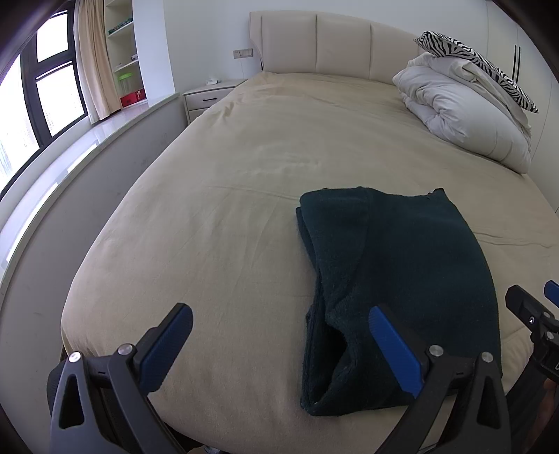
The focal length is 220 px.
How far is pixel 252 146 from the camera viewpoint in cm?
38.8

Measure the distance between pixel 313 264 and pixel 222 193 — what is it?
0.176 metres

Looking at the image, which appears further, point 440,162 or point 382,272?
point 440,162

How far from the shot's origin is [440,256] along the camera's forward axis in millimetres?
181

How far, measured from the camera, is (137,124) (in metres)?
0.982

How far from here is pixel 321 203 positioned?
0.731 feet

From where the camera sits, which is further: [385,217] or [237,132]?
[237,132]

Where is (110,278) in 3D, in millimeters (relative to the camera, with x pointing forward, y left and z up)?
(206, 214, -45)

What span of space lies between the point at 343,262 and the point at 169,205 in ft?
0.835

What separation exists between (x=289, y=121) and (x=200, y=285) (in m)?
0.459

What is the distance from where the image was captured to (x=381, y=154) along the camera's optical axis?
383mm

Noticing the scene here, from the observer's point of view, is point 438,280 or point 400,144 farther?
point 400,144

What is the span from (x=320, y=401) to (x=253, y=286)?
0.407 ft

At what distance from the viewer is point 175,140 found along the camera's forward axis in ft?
1.472

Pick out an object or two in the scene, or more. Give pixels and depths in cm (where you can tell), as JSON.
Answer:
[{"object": "headboard", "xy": [321, 45]}, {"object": "dark green fuzzy garment", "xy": [401, 279], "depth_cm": 17.2}, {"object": "beige bed", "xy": [244, 209], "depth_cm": 27.3}, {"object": "nightstand", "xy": [209, 95], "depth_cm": 134.3}]

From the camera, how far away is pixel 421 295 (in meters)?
0.159

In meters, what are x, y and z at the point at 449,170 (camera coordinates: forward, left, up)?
(0.369, -0.399, 0.169)

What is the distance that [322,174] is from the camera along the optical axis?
324 mm
